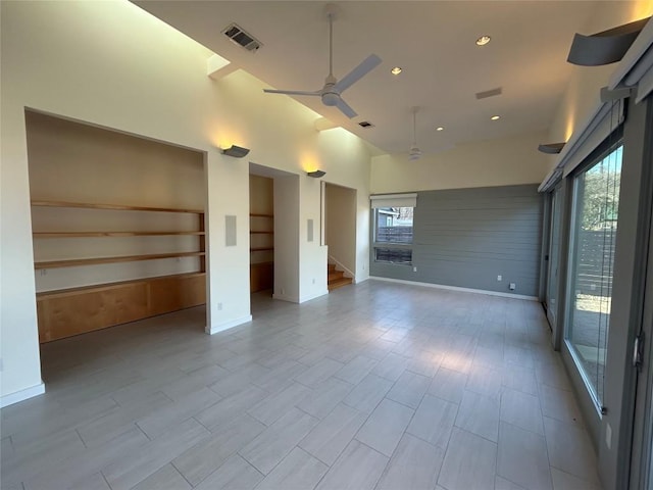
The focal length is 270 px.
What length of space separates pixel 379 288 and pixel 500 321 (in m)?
2.97

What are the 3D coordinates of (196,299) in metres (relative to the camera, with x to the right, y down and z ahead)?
(-2.61, 1.09, 5.47)

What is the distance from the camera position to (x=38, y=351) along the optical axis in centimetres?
256

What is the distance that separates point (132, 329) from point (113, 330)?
0.80 ft

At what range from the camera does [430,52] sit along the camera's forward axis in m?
3.01

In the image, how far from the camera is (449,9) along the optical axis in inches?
95.0

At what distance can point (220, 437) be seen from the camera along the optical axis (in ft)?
6.81

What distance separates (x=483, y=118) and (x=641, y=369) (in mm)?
4706

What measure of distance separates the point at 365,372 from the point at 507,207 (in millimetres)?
5432

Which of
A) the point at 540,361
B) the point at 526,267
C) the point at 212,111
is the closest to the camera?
the point at 540,361

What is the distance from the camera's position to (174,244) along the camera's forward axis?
545 cm

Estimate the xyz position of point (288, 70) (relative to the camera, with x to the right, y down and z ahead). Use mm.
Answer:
(-470, -2139, 3354)

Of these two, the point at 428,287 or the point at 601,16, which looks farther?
the point at 428,287

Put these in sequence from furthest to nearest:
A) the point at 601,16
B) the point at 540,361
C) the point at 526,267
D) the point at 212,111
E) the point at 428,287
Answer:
the point at 428,287, the point at 526,267, the point at 212,111, the point at 540,361, the point at 601,16

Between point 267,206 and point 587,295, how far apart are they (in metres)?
6.39

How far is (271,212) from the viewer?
7.43m

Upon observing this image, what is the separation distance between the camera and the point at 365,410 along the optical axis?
2.40 m

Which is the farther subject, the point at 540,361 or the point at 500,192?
the point at 500,192

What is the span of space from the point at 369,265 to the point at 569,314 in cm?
534

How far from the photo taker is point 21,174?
2410mm

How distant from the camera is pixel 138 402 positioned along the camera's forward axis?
246cm

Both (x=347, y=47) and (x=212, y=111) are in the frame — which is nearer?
(x=347, y=47)

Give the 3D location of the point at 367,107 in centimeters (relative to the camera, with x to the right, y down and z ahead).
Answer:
(67, -222, 441)
